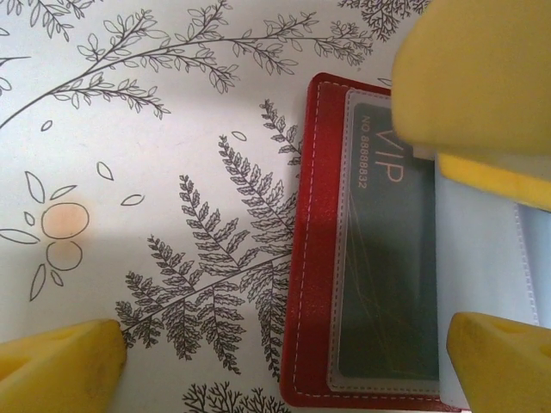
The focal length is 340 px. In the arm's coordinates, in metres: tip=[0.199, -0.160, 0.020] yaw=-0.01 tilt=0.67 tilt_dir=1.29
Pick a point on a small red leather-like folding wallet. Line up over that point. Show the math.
Small red leather-like folding wallet: pixel (310, 259)
Going straight down, the gripper lands at: (282, 327)
Gap right in the picture: about 0.009 m
Gap up in the picture: about 0.020 m
Picture right, in the arm's axes = (cos(yaw), sin(yaw)) = (cos(-0.01), sin(-0.01)) = (1.000, -0.010)
Picture up, in the arm's axes = (-sin(yaw), cos(yaw)) = (0.010, 1.000)
Move = gap right * picture right + gap up * picture up = 0.009 * (1.000, -0.010) + 0.020 * (0.010, 1.000) = (0.009, 0.020) m
Target = tip + move = (0.199, -0.160) + (0.009, 0.020) = (0.208, -0.140) m
Distance to move = sqrt(0.009^2 + 0.020^2) = 0.022 m
Lined up to begin with (within 0.02 m)? 0.022 >= 0.02, so no
